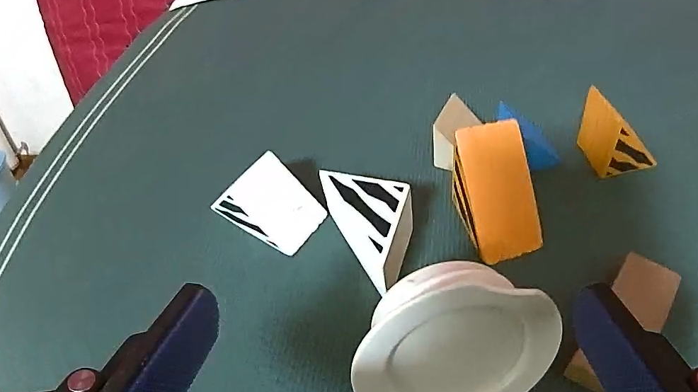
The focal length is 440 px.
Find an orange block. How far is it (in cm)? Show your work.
Position in the image: (499, 190)
Opposite edges: (480, 124), (510, 259)
Size in the image = sqrt((510 - 480)^2 + (259 - 124)^2) = 138 px
Real size ≈ 6.0 cm
Distance from the camera = focal length * real size / size in the image = 440 * 6.0 / 138 = 19.1 cm
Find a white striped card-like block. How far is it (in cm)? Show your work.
Position in the image: (269, 204)
Opposite edges: (238, 177), (304, 242)
Size in the image = sqrt((304 - 238)^2 + (242 - 177)^2) = 93 px
Real size ≈ 4.2 cm
Distance from the camera = focal length * real size / size in the image = 440 * 4.2 / 93 = 19.9 cm
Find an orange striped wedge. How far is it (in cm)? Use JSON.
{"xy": [611, 136], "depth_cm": 19.6}
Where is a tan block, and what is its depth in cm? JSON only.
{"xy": [643, 296], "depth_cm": 14.8}
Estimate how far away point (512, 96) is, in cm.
26.9
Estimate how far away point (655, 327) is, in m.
0.137
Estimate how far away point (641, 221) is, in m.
0.190
